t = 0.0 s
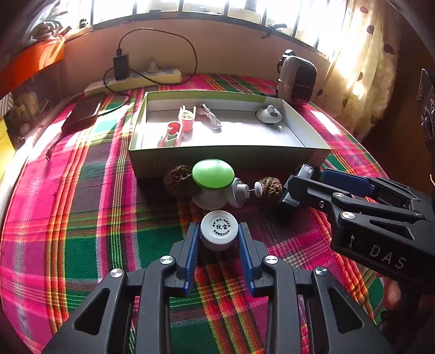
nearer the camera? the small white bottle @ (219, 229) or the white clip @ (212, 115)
The small white bottle.
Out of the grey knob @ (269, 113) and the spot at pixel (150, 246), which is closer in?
The spot at pixel (150, 246).
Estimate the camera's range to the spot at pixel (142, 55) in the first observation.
35.3 cm.
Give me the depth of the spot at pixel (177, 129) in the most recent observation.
18.8 cm.
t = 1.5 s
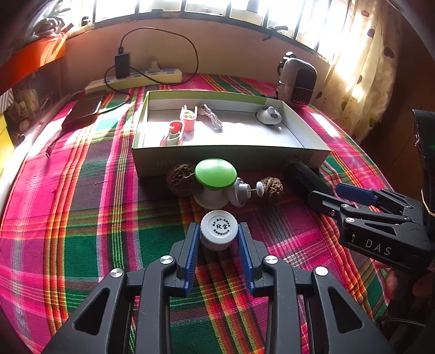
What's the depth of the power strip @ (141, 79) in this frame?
31.6 cm.
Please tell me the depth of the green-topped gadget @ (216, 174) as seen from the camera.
12.9 cm.
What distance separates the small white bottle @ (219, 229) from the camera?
11.2 cm.
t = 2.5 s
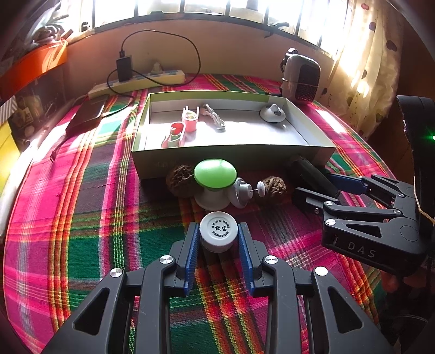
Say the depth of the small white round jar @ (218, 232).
11.1 cm.
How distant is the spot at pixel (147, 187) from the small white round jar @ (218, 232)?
8.4 cm.
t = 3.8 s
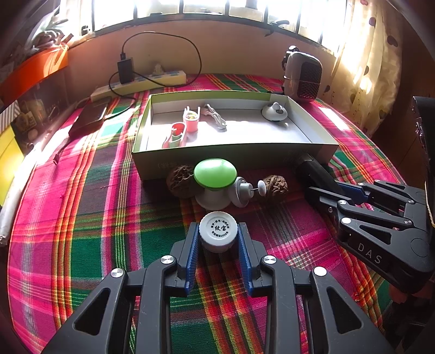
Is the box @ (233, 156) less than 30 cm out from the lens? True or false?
True.
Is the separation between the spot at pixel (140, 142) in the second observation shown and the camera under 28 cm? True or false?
True.
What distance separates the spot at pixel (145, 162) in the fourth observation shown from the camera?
13.8 cm.
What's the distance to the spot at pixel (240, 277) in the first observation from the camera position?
11.0 cm.
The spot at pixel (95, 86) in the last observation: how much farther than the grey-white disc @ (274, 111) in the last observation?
11.8 cm.
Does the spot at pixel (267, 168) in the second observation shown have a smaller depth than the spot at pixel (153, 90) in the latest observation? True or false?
True.
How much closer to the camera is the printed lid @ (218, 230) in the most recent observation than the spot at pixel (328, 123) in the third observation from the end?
26.9 cm.
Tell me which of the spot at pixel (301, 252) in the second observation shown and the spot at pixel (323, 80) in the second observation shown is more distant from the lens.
The spot at pixel (323, 80) in the second observation shown.
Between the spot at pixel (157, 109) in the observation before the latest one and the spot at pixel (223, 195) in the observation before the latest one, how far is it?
19.0 cm.
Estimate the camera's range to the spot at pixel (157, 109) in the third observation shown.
23.5 cm.
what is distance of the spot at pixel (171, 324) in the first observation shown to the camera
8.1 cm.
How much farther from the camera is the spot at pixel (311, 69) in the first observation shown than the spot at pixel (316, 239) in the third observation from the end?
15.4 cm.
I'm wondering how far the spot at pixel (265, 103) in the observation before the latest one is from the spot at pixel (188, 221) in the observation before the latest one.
24.7 cm.
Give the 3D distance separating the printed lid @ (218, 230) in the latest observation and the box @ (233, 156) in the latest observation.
7.4 cm.
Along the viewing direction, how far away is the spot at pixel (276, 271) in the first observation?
6.9 cm.
